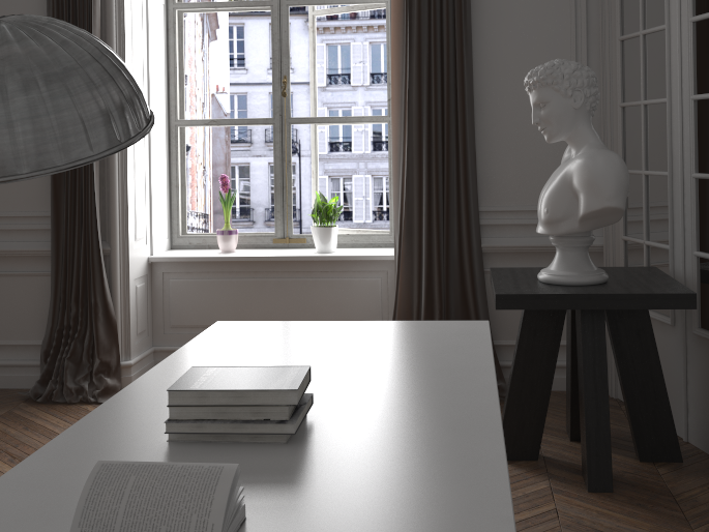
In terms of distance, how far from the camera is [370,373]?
237 cm

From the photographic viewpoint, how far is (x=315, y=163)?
241 inches

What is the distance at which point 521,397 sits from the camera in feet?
12.7

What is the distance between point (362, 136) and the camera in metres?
8.47

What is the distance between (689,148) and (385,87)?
190 inches

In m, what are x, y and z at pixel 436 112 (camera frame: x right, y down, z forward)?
(0.43, -0.80, 4.70)

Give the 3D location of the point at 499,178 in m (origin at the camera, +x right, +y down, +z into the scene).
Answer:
(0.78, -0.47, 4.87)

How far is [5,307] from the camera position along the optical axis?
529 cm

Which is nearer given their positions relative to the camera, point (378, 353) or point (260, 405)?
point (260, 405)

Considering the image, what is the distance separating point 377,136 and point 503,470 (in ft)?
22.9

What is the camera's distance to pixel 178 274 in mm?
5524

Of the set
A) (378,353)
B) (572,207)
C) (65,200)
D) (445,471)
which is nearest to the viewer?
(445,471)

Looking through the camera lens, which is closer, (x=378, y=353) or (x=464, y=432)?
(x=464, y=432)

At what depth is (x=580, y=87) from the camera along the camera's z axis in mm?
3619

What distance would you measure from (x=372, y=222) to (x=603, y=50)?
4.18m

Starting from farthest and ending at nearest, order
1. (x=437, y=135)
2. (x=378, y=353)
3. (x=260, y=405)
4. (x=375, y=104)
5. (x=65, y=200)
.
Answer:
(x=375, y=104) → (x=65, y=200) → (x=437, y=135) → (x=378, y=353) → (x=260, y=405)

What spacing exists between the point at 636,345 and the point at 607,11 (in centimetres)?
179

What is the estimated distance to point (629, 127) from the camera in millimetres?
4419

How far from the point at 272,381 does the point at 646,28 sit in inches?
120

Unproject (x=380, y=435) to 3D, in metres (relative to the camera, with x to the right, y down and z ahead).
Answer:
(0.05, 0.33, 1.88)

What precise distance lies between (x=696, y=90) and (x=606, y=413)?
1403 mm

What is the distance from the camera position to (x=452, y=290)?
483 centimetres

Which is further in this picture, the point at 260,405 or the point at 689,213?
the point at 689,213
